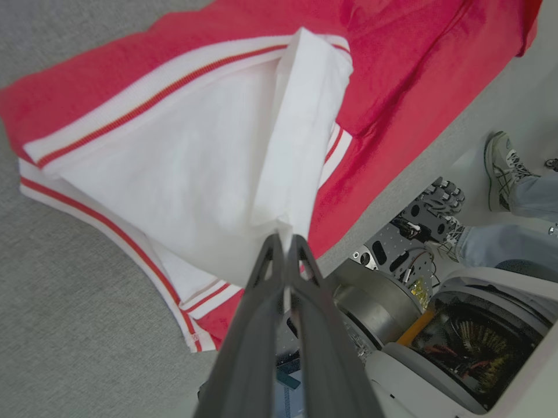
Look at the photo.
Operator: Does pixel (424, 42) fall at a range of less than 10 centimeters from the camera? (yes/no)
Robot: No.
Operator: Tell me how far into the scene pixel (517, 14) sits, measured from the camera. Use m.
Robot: 0.248 meters.
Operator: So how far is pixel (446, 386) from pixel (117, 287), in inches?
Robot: 10.9 inches.
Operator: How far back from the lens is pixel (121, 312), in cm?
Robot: 17.4 centimeters.
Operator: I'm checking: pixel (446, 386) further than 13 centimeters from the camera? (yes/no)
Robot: Yes.
